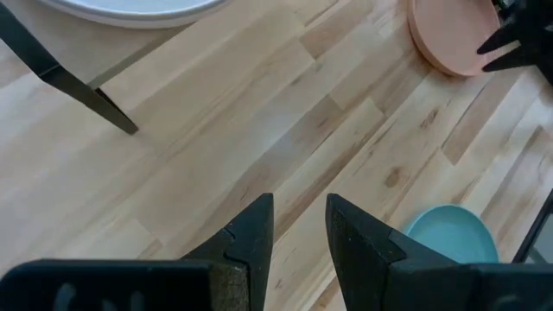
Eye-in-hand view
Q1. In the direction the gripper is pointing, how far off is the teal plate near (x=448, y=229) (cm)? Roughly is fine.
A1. Roughly 26cm.

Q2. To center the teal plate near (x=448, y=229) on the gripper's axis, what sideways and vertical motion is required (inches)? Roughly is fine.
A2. 10in to the right; 7in down.

